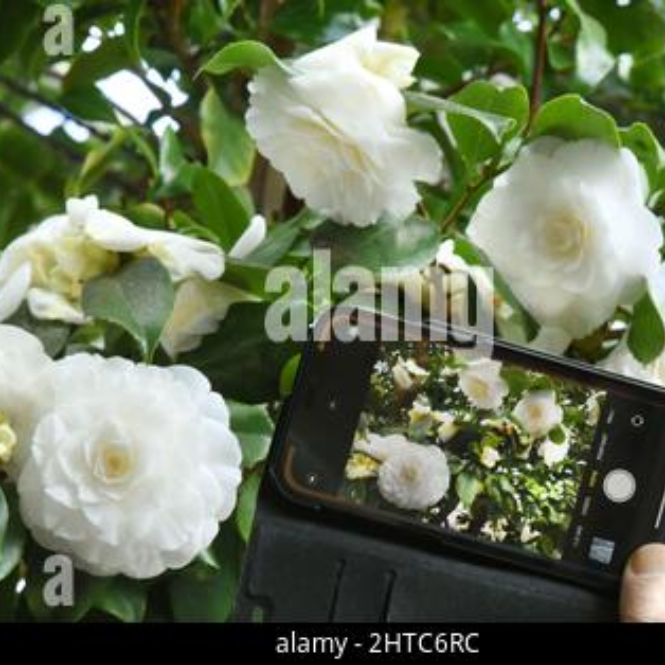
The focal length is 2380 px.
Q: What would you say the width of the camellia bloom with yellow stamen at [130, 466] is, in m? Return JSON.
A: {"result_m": 0.082}
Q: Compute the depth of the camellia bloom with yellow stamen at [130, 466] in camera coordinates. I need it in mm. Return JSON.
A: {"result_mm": 893}
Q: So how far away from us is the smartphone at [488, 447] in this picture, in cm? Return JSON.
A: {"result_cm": 91.0}
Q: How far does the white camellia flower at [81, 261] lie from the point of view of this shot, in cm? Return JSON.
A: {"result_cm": 95.7}
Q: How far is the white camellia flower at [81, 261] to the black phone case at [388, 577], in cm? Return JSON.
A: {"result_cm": 19.1}
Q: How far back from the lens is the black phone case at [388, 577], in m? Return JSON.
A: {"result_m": 0.872}
